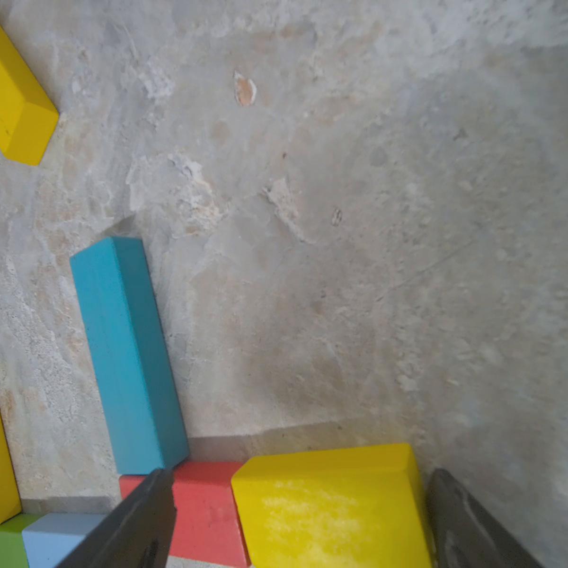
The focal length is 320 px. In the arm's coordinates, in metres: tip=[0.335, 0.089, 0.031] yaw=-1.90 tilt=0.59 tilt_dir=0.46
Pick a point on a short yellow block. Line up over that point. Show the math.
Short yellow block: pixel (333, 502)
Spot straight below the gripper: (303, 477)
Gap right in the picture ~ 0.010 m
Gap up in the picture ~ -0.005 m
Picture right, in the arm's axes = (cos(yaw), sin(yaw)) = (cos(-1.90), sin(-1.90)) = (-0.323, -0.946)
Picture up, in the arm's axes = (-sin(yaw), cos(yaw)) = (0.946, -0.323)
Move = gap right * picture right + gap up * picture up = 0.010 * (-0.323, -0.946) + (-0.005) * (0.946, -0.323) = (-0.008, -0.008) m
New position = tip + move = (0.335, 0.089) + (-0.008, -0.008) = (0.327, 0.081) m
Length of the move = sqrt((-0.008)**2 + (-0.008)**2) = 0.011 m
Lined up already (within 0.02 m)? 0.011 < 0.02, so yes
